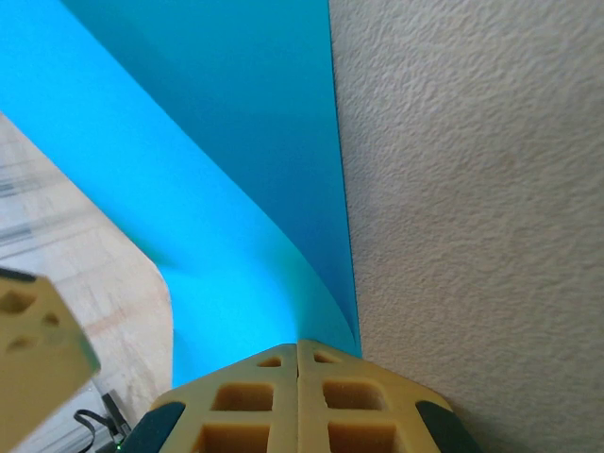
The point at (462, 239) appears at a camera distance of 52 millimetres.
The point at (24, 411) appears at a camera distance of 98 millimetres.
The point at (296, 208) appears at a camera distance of 71 millimetres.
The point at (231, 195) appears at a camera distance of 82 millimetres.
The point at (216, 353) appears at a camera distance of 139 millimetres.
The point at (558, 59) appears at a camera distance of 38 millimetres.
